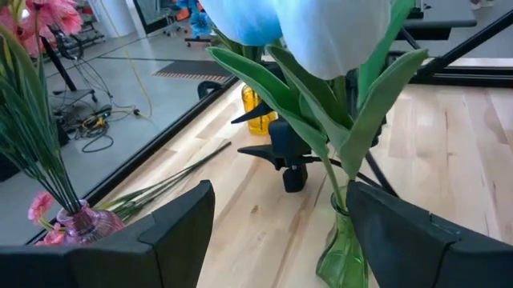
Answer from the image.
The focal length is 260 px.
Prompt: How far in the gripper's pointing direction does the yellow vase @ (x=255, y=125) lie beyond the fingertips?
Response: 43.6 centimetres

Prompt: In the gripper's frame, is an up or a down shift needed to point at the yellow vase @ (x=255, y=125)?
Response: down

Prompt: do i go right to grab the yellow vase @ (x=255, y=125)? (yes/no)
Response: no

